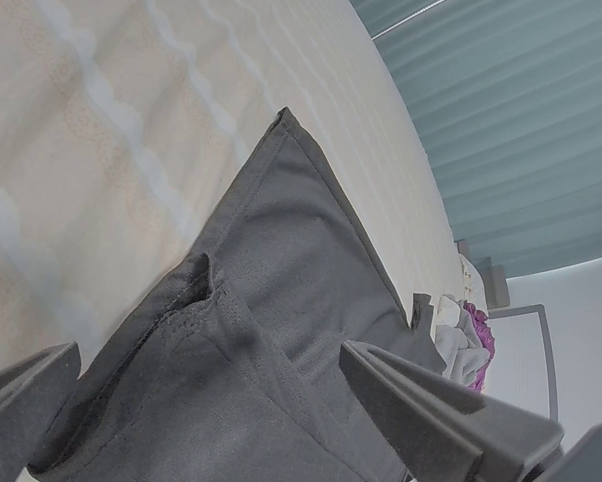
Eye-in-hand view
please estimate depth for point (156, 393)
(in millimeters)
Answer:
It's roughly 110 millimeters from the lens.
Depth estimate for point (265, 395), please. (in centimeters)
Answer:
It's roughly 16.0 centimeters from the lens.
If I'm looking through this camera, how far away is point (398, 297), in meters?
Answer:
Looks like 0.419 meters.
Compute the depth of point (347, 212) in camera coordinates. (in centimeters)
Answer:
About 31.8 centimeters from the camera.
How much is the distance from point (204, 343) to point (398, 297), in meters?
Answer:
Approximately 0.341 meters.
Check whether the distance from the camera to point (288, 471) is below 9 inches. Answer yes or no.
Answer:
Yes.
